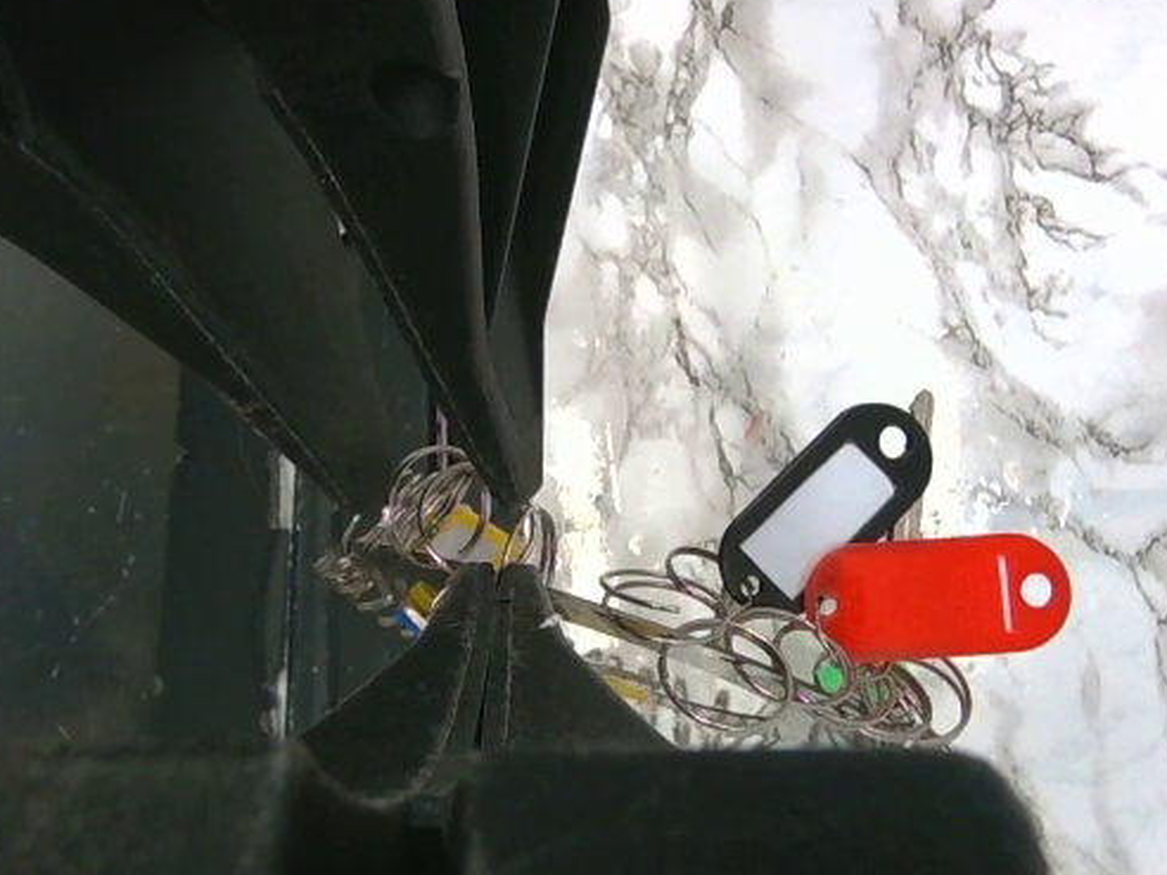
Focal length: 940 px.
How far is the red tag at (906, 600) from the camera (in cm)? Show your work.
True size ~ 4.8 cm
Endpoints: (807, 607), (1069, 589)
Size in pixels = sqrt((1069 - 807)**2 + (607 - 589)**2) = 263 px
Depth = focal length * true size / size in pixels = 940 * 4.8 / 263 = 17.2 cm
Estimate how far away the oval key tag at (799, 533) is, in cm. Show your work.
True size ~ 4.7 cm
Endpoints: (733, 595), (917, 424)
Size in pixels = sqrt((917 - 733)**2 + (595 - 424)**2) = 251 px
Depth = focal length * true size / size in pixels = 940 * 4.7 / 251 = 17.6 cm
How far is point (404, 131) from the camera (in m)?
0.090
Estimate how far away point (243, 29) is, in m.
0.078
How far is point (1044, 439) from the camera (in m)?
0.312
